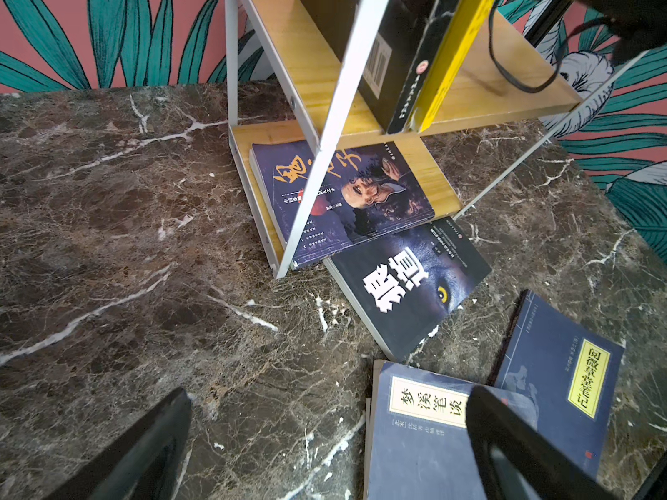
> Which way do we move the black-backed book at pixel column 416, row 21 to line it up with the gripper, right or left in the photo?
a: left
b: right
a: left
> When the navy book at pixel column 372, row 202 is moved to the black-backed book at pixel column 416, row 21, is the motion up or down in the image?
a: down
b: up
b: up
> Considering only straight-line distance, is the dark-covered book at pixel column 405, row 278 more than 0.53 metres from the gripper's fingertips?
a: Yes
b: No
b: No
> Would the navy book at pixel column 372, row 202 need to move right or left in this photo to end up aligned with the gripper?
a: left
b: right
a: left
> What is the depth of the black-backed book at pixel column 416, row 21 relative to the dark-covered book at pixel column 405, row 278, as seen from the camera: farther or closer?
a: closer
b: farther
a: closer
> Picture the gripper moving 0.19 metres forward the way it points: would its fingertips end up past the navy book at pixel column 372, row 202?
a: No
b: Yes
a: No
